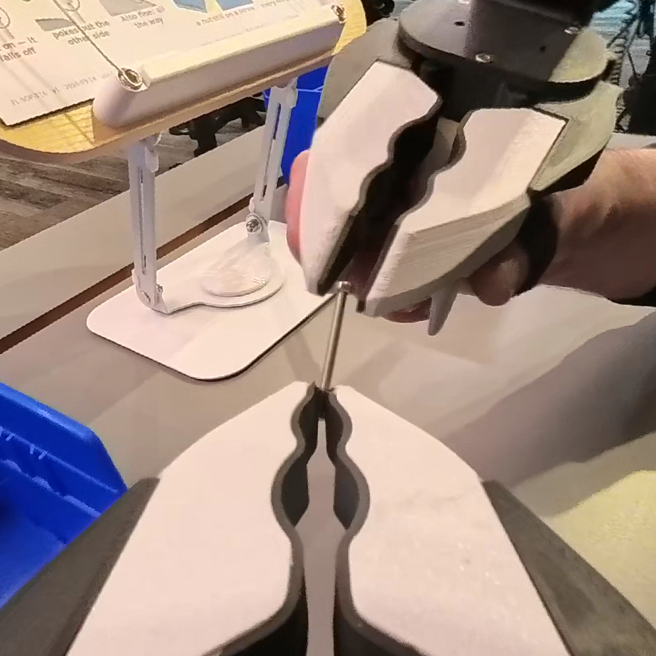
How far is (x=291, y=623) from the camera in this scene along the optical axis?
2.51 inches

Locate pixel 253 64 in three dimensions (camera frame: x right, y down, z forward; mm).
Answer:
(-46, -155, 364)

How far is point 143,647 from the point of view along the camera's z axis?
5.9 centimetres

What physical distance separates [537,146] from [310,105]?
45.4 centimetres

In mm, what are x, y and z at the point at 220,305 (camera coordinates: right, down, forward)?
(-88, -13, 444)

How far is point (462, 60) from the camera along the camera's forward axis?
19.7 centimetres

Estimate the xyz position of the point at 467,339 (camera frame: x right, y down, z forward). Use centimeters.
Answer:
(10.1, 1.3, 39.3)

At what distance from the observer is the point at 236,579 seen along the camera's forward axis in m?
0.069

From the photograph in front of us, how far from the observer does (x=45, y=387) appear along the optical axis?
1.250 ft

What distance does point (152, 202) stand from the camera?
376 millimetres

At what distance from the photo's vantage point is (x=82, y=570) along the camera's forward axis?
70mm

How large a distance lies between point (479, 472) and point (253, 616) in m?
0.249

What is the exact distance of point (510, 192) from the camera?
15.8 cm

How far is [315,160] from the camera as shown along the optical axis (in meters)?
0.166
